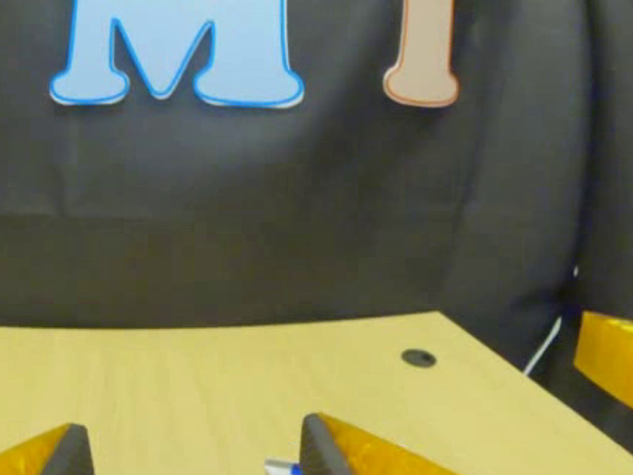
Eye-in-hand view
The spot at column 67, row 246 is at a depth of 59.5 centimeters.
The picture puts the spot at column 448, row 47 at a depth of 66.0 centimeters.
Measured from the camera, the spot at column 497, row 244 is 79.3 centimeters away.
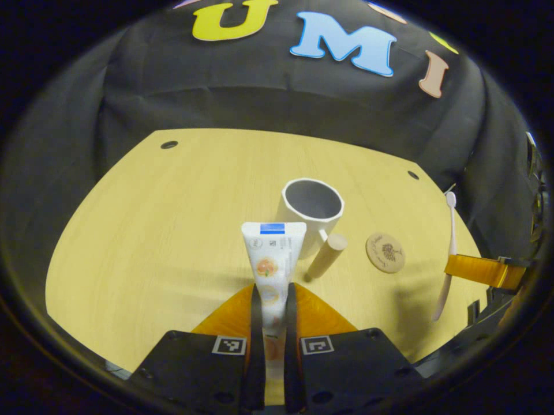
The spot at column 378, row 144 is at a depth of 63.1 centimeters.
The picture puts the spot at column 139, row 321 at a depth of 14.3 centimeters.
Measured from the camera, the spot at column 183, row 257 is 23.3 centimeters away.
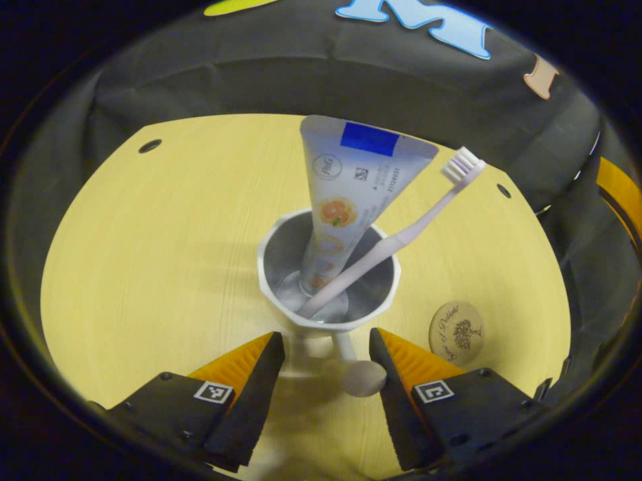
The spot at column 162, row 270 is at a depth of 18.8 centimeters.
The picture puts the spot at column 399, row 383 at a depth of 7.2 centimeters.
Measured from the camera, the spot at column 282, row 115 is 41.5 centimeters away.
